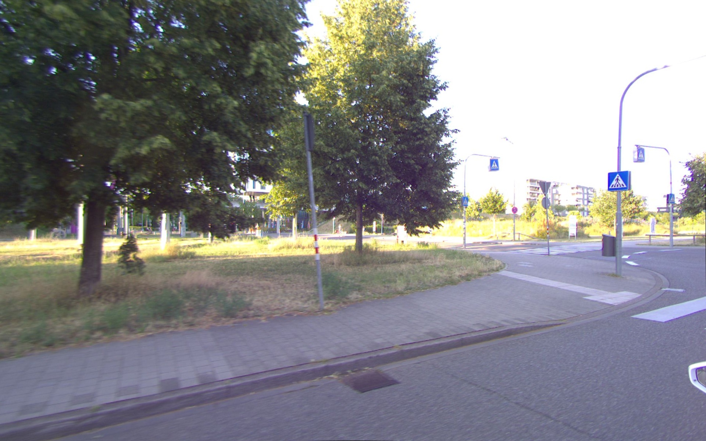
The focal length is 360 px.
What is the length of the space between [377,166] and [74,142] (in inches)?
323

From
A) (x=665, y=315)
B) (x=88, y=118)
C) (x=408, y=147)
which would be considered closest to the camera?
(x=88, y=118)

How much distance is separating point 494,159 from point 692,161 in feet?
51.0

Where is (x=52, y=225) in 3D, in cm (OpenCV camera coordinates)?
(-614, 4, 733)

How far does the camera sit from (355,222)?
1430cm

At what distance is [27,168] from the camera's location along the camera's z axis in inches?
186

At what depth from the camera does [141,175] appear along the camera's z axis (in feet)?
16.1

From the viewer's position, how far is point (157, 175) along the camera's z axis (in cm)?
667

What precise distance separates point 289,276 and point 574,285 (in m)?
7.26

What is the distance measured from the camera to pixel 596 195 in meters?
46.2

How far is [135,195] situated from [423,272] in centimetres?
717

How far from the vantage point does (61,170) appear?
553 centimetres

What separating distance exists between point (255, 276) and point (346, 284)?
3112mm

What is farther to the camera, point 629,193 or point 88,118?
point 629,193

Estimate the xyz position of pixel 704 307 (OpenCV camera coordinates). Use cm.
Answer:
(672, 155, 697)

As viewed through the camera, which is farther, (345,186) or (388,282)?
(345,186)

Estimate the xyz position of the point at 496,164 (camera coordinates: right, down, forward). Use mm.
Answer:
(9756, -3924, 25122)

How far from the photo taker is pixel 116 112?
4403mm

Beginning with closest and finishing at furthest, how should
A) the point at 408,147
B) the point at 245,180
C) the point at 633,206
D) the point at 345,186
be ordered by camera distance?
the point at 245,180
the point at 408,147
the point at 345,186
the point at 633,206

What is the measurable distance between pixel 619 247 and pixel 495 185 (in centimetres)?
1749

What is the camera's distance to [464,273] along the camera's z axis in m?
9.85

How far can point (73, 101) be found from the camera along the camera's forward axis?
5186 millimetres

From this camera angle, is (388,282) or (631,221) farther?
(631,221)
